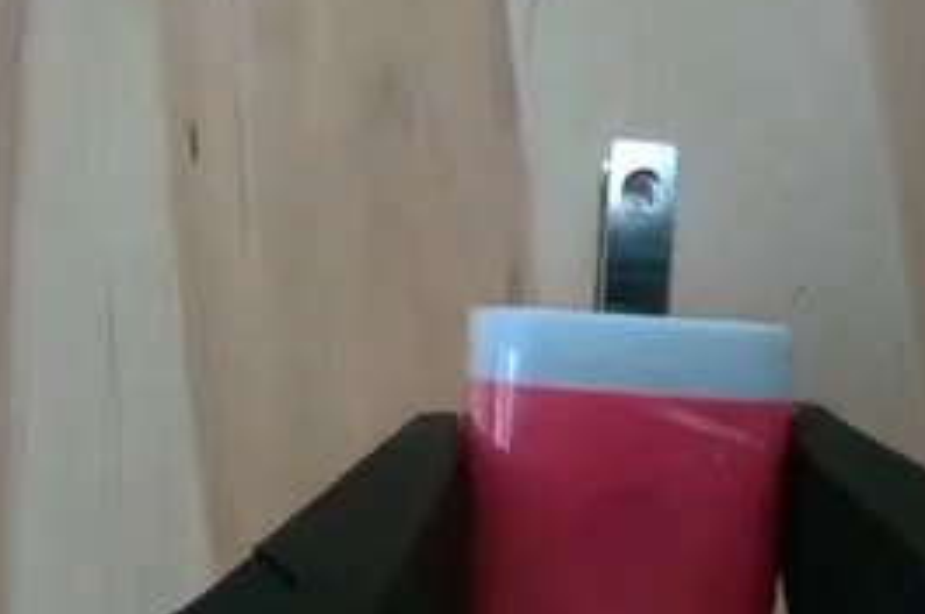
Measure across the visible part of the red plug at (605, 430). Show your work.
Actual size ~ 2.7 cm
Edge pixels: (465, 423), (786, 440)
Size in the image = sqrt((786 - 465)**2 + (440 - 423)**2) = 321 px
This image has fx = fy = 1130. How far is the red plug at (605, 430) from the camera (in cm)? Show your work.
Depth = focal length * actual size / size in the image = 1130 * 2.7 / 321 = 9.5 cm
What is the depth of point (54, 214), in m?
0.14
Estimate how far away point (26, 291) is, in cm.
13.6
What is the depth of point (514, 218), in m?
0.14
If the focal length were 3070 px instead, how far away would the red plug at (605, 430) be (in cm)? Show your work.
Depth = focal length * actual size / size in the image = 3070 * 2.7 / 321 = 25.8 cm
